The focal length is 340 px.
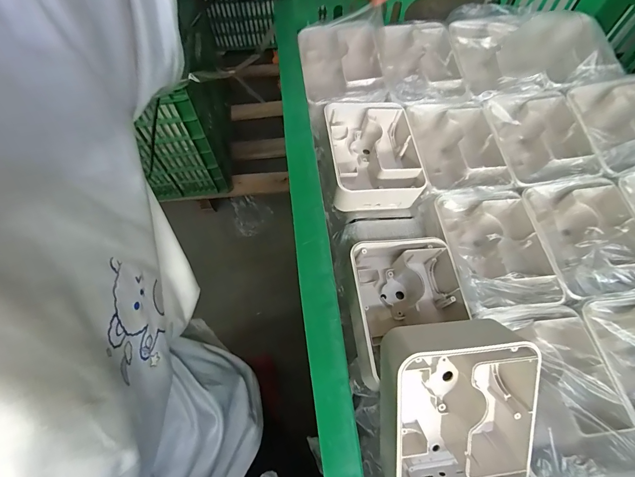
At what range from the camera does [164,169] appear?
0.950 meters

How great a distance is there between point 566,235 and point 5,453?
0.474 metres

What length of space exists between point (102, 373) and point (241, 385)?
0.241 metres

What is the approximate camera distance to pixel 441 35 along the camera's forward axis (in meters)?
0.440

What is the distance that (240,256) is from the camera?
1120 millimetres

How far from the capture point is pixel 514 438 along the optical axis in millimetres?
254

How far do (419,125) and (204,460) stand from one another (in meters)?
0.442

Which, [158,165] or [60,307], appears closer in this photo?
[60,307]

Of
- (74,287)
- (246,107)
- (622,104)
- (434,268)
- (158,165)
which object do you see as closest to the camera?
(74,287)

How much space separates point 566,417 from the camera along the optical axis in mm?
259

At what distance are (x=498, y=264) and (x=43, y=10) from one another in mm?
367

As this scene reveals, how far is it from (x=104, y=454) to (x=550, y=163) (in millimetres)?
468

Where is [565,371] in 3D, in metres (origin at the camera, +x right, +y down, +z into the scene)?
(0.203, 0.109, 0.275)

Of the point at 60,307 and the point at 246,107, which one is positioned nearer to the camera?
the point at 60,307

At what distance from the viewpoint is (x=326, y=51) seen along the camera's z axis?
1.446ft

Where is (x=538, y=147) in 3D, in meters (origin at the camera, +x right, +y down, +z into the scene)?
(0.258, -0.106, 0.392)

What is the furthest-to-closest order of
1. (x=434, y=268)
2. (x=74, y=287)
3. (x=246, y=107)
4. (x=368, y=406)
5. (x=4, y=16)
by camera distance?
(x=246, y=107) > (x=434, y=268) > (x=368, y=406) > (x=74, y=287) > (x=4, y=16)

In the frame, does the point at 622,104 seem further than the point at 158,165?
No

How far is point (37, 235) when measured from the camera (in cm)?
15.6

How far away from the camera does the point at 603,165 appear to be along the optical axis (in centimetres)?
36.6

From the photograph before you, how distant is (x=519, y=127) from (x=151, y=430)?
19.44 inches

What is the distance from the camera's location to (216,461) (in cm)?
35.0

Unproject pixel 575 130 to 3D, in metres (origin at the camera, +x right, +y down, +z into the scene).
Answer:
(0.298, -0.125, 0.389)
